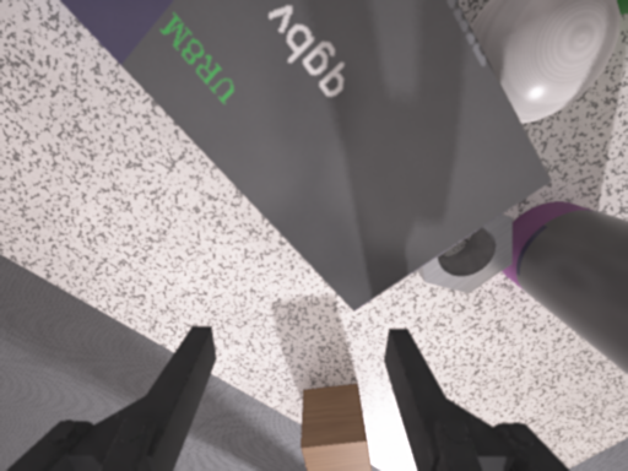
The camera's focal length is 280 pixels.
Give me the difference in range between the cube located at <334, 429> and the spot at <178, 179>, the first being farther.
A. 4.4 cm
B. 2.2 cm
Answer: B. 2.2 cm
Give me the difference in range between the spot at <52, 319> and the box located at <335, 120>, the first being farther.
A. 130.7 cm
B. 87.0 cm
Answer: B. 87.0 cm
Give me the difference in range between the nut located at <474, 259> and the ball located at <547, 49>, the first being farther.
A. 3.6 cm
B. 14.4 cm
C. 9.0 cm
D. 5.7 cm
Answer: D. 5.7 cm
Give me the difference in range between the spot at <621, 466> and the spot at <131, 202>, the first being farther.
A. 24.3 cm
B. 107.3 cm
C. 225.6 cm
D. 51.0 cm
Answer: B. 107.3 cm
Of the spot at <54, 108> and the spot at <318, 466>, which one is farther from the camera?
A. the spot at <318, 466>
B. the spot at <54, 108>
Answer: A. the spot at <318, 466>
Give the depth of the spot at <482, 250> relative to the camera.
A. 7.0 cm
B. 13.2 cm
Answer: B. 13.2 cm
